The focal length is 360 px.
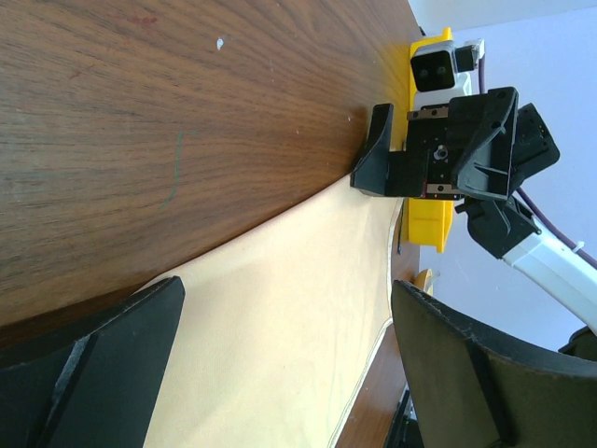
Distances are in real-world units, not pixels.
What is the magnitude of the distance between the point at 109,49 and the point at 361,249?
12.39 inches

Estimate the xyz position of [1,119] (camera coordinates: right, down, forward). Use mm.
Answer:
(-81, -29, 96)

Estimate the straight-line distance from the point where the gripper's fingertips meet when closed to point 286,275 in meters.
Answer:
0.096

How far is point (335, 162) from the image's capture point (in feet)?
1.041

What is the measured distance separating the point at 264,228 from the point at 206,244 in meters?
0.050

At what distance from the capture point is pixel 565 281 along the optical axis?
423 millimetres

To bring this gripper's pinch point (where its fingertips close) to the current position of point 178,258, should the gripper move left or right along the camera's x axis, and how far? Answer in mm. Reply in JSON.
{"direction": "left", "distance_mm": 46}

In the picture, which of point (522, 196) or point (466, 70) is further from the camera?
point (522, 196)

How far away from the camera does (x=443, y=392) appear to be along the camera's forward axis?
94 millimetres

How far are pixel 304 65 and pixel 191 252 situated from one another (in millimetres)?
163

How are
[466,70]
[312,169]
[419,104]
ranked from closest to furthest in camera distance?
[312,169]
[466,70]
[419,104]

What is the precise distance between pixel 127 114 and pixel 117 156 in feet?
0.053

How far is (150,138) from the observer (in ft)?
0.460

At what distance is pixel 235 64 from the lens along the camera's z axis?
0.607 feet

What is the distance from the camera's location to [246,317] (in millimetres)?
204

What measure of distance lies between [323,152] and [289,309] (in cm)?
12.6

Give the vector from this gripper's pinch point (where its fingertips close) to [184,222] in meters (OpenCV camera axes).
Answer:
(-0.044, -0.026, 0.010)

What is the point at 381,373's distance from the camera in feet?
1.712

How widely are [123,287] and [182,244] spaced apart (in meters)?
0.032

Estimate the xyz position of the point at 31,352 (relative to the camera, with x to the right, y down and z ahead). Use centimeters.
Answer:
(-5.6, 2.6, 7.4)

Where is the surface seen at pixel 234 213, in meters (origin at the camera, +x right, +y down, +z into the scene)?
(-0.037, -0.007, 0.191)

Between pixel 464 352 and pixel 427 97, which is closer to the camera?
pixel 464 352

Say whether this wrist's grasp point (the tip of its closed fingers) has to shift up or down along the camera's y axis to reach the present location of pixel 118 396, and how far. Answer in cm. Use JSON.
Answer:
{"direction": "down", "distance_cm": 2.1}

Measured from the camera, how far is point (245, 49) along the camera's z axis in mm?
193

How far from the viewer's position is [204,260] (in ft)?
0.557

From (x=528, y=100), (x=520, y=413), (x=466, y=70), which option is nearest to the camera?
(x=520, y=413)

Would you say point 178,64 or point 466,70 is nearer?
point 178,64
